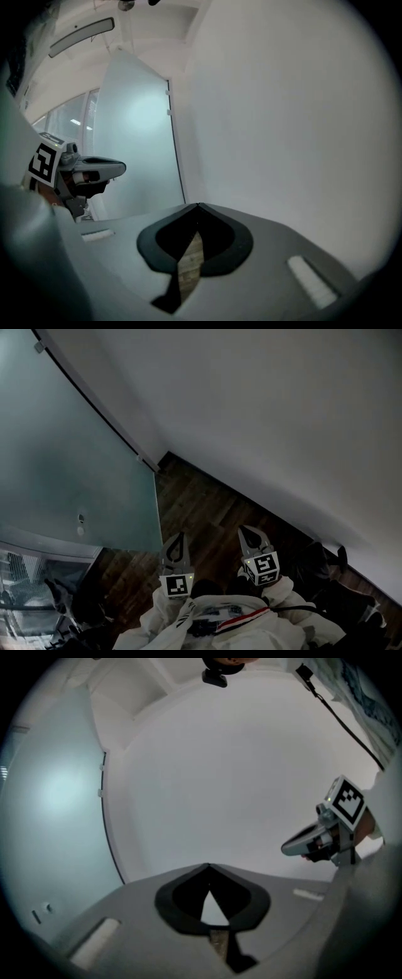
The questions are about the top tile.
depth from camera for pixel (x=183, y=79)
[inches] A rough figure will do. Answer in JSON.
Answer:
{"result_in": 43}
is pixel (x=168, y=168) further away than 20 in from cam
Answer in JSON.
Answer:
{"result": true}
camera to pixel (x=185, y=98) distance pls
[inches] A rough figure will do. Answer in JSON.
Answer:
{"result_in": 42}
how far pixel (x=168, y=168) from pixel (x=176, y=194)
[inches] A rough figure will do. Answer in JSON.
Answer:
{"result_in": 13}
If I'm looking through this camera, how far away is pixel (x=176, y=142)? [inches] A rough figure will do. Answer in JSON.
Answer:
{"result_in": 41}
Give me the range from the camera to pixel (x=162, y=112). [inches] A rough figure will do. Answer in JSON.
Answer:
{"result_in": 40}
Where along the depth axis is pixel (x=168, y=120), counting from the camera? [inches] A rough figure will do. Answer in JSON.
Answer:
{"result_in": 41}
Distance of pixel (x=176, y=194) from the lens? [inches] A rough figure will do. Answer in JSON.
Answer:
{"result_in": 42}
